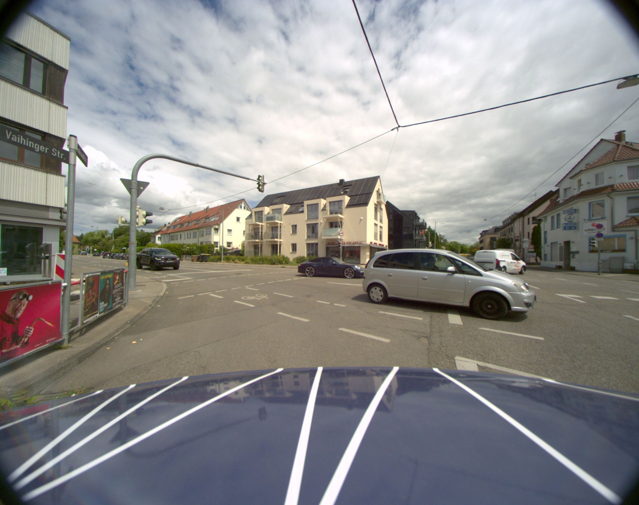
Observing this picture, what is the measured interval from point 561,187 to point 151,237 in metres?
88.5

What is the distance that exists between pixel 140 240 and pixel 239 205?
40651 mm

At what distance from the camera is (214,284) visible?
1115 cm

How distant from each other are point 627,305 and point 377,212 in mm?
26553

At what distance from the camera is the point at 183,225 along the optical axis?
5734 centimetres

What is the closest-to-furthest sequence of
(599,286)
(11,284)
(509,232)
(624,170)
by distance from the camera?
(11,284) < (599,286) < (624,170) < (509,232)

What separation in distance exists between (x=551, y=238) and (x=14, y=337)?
4288 centimetres

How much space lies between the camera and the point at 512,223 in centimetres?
5543

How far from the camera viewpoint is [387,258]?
21.0 feet

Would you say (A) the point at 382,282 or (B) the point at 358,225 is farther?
(B) the point at 358,225

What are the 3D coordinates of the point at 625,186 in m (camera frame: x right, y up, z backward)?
(27.20, 6.10, -20.06)

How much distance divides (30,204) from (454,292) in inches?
599

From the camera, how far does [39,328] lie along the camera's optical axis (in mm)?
3102

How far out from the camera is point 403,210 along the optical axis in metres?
44.0

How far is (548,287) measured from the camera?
1046 cm

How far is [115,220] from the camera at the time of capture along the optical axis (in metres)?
7.71

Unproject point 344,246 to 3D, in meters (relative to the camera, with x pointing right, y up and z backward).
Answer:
(3.00, 1.10, -28.47)

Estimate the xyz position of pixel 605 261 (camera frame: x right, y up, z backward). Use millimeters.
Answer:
(26131, -619, -20610)

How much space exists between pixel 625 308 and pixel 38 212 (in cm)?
2035

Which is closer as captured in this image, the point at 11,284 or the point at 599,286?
the point at 11,284

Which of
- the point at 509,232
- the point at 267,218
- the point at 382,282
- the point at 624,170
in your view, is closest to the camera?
the point at 382,282

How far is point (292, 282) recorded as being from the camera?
39.8 feet

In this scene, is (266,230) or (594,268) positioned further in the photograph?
(266,230)
